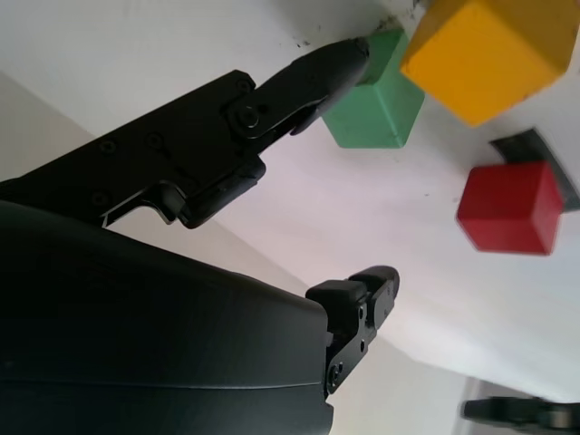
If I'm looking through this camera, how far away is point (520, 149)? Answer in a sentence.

The camera sees point (520, 149) at a depth of 0.228 m.

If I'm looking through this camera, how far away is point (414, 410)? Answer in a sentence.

The camera sees point (414, 410) at a depth of 0.906 m.

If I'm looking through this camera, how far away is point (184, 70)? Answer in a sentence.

The camera sees point (184, 70) at a depth of 0.330 m.

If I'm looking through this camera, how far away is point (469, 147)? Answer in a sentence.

The camera sees point (469, 147) at a depth of 0.248 m.

